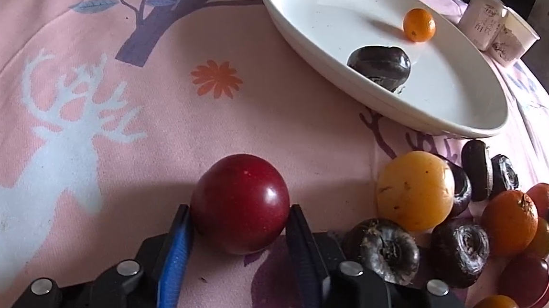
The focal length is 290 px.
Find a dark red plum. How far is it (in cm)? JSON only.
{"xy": [241, 203], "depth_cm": 10.0}
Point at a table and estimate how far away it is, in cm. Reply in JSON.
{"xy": [52, 76], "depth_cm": 16.1}
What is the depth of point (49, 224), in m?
0.112
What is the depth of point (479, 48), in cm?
32.0
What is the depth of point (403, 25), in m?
0.268
